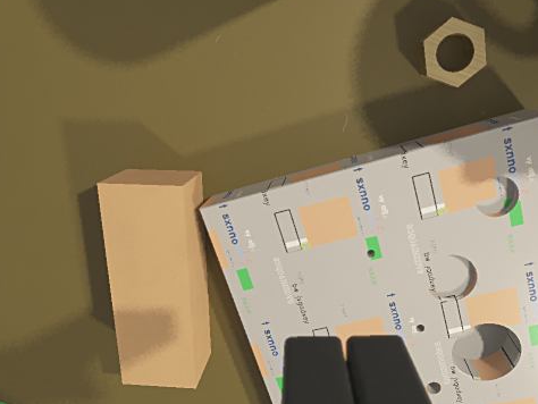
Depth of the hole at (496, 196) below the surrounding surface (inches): 0.2 inches
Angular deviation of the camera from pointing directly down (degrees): 18°
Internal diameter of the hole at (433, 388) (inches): 0.3 inches
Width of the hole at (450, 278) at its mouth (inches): 1.0 inches
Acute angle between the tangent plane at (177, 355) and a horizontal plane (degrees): 0°
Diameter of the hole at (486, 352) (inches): 1.4 inches
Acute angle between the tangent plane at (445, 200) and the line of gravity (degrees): 90°
